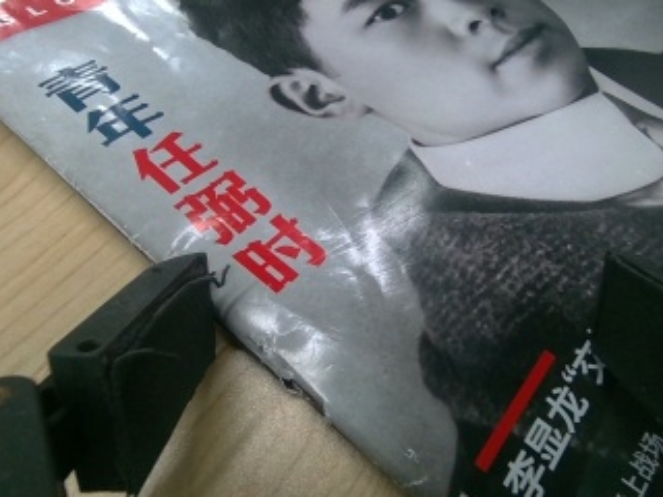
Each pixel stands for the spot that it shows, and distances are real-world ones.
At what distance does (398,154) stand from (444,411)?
6.6cm

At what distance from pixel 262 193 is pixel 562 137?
84mm

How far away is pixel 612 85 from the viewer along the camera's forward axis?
0.12 metres

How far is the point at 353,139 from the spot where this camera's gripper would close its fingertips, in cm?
3.9

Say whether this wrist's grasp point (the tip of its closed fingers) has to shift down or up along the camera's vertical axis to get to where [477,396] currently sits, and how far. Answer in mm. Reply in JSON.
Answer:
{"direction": "down", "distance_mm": 24}

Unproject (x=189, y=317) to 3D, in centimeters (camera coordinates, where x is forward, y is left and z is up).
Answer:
(7.8, 2.4, -1.2)

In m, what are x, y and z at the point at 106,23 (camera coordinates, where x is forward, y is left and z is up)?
(0.143, 0.070, 0.071)

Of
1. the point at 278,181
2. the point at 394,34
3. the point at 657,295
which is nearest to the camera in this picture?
the point at 657,295

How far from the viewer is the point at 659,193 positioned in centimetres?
10.2

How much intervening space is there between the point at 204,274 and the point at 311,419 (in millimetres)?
37

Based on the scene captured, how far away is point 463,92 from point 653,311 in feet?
0.27

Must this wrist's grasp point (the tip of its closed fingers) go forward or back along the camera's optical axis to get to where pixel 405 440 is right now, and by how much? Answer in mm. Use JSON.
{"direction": "back", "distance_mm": 26}

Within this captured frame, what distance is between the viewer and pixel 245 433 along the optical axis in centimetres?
9.2

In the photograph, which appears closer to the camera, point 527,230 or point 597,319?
point 597,319

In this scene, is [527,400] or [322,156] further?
[322,156]

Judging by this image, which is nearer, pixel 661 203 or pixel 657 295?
pixel 657 295

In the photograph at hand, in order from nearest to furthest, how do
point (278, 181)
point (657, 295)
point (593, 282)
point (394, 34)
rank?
point (657, 295), point (593, 282), point (278, 181), point (394, 34)

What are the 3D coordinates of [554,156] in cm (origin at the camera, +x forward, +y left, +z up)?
(11.8, -6.0, 2.5)

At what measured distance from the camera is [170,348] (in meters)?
0.07

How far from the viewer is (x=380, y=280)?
102mm

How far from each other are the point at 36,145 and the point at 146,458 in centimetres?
9.1

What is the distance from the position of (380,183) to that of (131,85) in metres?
0.08

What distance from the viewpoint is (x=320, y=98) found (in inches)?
5.07

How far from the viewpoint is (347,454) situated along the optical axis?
9.0cm

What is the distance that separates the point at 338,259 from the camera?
0.345ft

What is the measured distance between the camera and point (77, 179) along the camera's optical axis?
0.11m

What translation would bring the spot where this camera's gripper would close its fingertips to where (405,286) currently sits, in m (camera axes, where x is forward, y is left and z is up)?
(-0.010, -0.001, -0.002)
